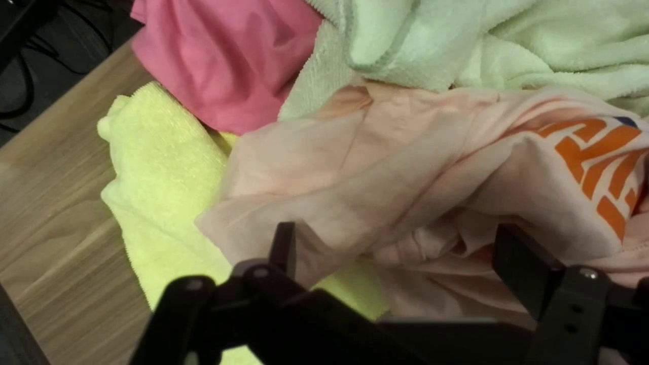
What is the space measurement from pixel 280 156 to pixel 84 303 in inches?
7.87

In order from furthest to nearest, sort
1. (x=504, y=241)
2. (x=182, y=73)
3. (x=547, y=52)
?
(x=182, y=73) > (x=547, y=52) > (x=504, y=241)

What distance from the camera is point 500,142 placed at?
0.152 metres

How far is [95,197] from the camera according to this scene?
281mm

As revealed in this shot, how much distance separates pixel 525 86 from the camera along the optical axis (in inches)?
8.17

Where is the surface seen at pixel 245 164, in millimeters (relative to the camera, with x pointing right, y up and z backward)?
(-43, 11, -200)

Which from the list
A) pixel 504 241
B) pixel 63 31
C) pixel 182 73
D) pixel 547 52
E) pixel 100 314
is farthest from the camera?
pixel 63 31

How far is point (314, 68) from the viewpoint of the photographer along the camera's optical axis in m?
0.222

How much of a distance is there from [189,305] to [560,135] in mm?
151

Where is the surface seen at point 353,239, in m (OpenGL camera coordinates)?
(0.012, -0.024, -0.162)

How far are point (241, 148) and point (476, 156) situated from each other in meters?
0.121

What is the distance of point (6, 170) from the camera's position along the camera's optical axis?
0.958 feet

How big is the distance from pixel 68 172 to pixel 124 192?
0.092 meters

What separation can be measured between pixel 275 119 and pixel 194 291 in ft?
0.577

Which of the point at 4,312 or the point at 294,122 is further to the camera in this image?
the point at 4,312

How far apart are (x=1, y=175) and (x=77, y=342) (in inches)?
5.69

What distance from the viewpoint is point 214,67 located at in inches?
10.01

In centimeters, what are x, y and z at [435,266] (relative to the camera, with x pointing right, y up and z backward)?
(5.3, -4.0, -18.1)

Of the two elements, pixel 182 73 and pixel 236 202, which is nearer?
pixel 236 202

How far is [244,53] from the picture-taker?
0.242 metres

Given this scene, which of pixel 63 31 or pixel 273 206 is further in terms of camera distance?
pixel 63 31

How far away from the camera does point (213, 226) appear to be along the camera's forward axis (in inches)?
7.30

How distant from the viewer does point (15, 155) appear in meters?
0.293
